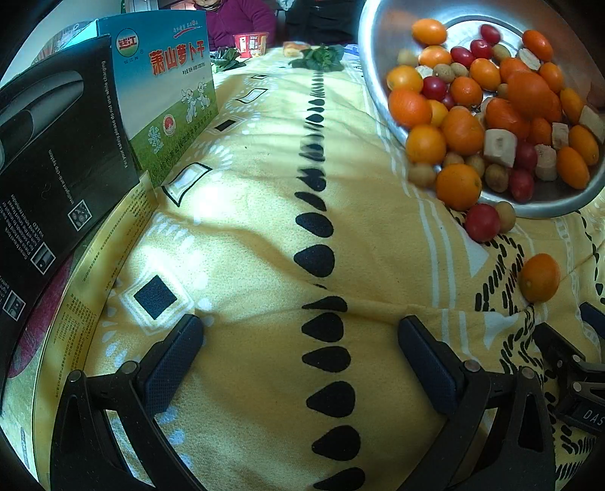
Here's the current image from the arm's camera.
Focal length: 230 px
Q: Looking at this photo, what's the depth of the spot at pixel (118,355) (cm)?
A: 7.5 centimeters
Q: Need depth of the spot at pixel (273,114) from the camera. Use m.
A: 0.210 meters
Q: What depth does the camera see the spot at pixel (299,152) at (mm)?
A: 158 millimeters
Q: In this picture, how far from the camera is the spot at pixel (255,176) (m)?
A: 0.134 meters
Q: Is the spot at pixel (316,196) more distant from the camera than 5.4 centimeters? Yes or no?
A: yes
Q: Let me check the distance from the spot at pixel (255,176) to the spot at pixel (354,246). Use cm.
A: 7.3 centimeters
